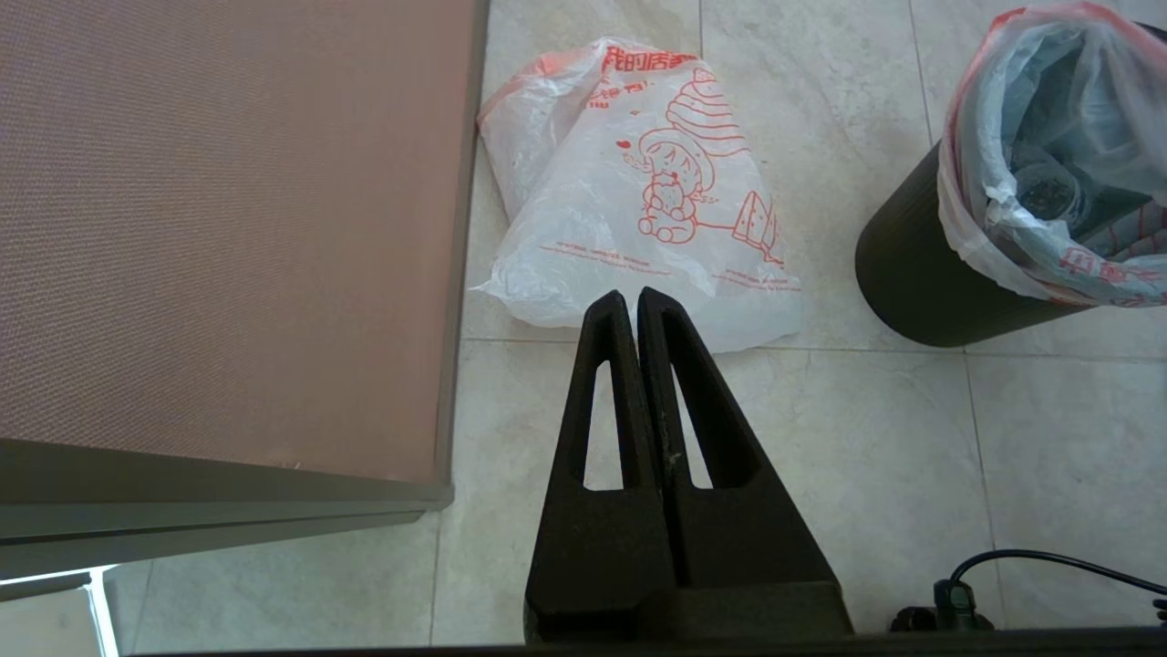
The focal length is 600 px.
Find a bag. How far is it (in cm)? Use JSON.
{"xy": [638, 203], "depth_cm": 61.8}
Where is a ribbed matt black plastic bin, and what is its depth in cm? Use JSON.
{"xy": [945, 307], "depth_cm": 61.2}
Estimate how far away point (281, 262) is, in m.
0.291
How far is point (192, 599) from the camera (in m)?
0.624
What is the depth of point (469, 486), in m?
0.656
